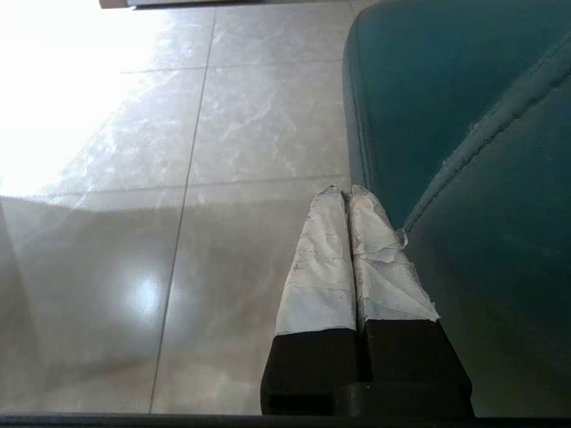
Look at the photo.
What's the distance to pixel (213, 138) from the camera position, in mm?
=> 1153 millimetres.
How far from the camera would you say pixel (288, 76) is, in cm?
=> 134.3 centimetres.
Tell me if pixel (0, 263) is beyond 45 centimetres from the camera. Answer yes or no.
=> Yes.
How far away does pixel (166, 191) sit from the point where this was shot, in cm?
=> 102.7 centimetres.
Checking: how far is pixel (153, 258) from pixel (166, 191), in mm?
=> 206 millimetres.
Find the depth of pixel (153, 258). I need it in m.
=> 0.897 metres.
